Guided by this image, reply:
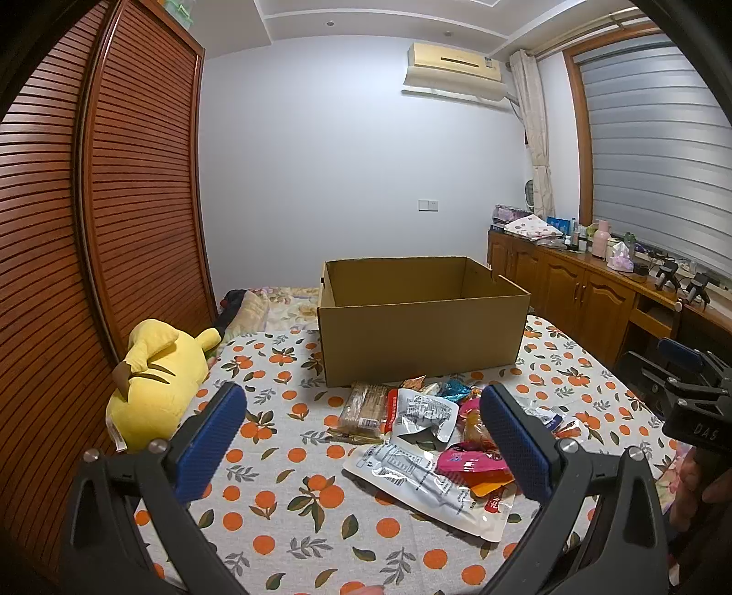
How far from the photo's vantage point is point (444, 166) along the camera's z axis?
206.0 cm

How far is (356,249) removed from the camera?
2251 millimetres

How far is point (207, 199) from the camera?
1.927 meters

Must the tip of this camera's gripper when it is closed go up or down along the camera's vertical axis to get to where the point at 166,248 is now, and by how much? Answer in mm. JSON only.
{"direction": "up", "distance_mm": 244}

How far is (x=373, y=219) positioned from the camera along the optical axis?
2176 mm

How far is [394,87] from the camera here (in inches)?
69.56

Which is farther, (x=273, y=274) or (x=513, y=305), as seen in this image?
(x=273, y=274)

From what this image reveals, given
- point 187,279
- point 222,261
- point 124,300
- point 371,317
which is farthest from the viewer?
point 222,261

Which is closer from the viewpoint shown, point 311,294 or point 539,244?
point 311,294

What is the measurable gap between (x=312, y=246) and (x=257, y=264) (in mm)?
488

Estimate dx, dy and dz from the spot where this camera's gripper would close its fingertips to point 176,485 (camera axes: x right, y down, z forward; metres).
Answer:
(-0.051, 0.015, -0.079)

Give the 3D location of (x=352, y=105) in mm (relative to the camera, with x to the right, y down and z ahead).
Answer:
(-95, -1554, 1798)

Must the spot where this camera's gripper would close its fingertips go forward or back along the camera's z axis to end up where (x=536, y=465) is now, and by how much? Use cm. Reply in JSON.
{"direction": "back", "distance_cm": 7.1}

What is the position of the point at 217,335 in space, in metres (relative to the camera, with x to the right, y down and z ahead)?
(-0.455, 0.098, 0.783)

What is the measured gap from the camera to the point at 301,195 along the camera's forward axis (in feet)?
6.671

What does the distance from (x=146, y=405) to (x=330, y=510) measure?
1.358 ft

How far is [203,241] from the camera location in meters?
1.167

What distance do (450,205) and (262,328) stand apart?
72.68 inches

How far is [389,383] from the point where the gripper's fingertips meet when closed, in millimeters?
270

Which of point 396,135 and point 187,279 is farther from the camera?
point 396,135

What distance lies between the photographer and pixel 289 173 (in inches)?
77.05

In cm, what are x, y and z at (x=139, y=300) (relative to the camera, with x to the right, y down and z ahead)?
(-71.4, -1.3, 68.5)

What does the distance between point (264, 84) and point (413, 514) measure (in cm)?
255.7

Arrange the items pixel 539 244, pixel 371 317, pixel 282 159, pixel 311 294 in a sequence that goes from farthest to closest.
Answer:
pixel 282 159 → pixel 539 244 → pixel 311 294 → pixel 371 317

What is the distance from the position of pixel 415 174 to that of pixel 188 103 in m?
1.725

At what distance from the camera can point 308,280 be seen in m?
2.302

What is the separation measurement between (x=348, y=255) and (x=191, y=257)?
54.22 inches
